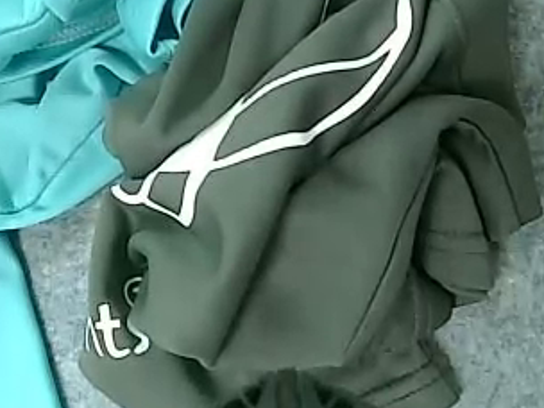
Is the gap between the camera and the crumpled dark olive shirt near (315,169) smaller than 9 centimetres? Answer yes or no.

No

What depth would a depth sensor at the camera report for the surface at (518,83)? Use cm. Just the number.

24.0

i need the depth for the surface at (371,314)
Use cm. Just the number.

20.9

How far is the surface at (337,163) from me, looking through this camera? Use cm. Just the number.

21.0

